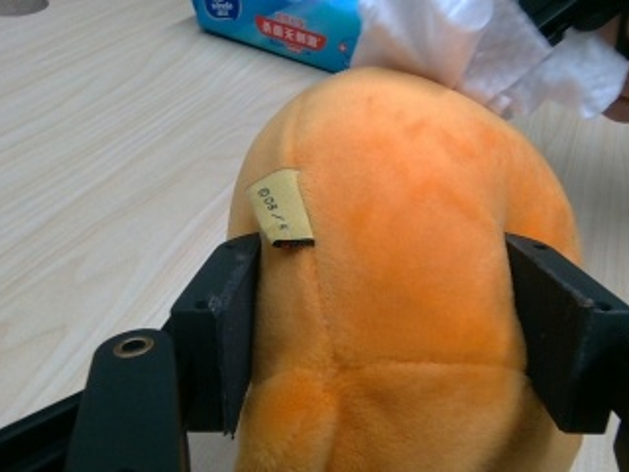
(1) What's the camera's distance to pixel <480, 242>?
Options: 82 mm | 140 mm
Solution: 82 mm
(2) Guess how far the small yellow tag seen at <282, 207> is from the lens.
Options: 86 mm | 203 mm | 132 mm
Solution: 86 mm
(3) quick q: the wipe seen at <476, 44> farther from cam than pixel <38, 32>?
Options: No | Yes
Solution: No
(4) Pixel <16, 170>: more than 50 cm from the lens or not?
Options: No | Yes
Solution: No
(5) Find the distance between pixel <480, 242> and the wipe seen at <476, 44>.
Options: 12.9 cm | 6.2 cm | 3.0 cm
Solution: 6.2 cm
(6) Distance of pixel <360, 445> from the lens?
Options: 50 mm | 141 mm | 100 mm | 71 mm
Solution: 71 mm
